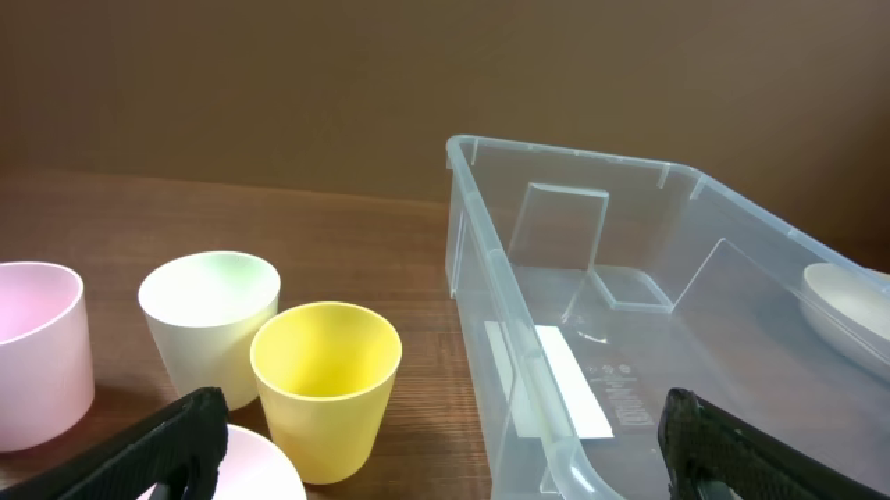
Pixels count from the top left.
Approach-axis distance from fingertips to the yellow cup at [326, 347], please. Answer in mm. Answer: About 147 mm along the axis.
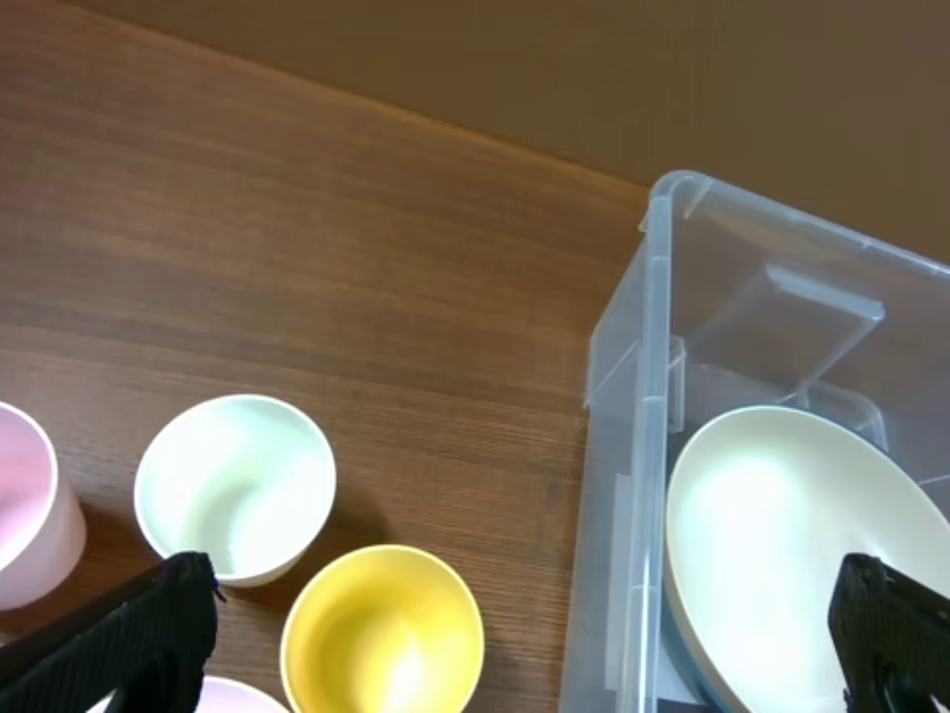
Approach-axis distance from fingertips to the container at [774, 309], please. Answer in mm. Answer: About 318 mm along the axis.
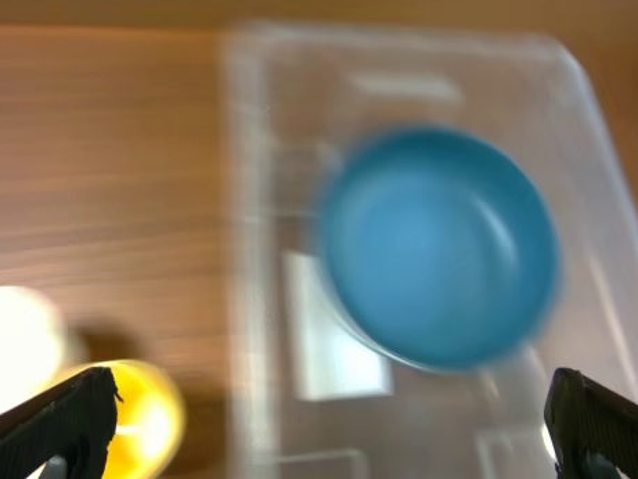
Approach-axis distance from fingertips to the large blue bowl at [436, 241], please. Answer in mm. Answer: About 283 mm along the axis.
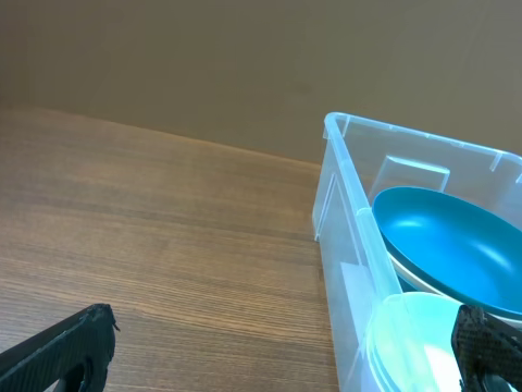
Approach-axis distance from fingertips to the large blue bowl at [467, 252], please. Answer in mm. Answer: About 275 mm along the axis.
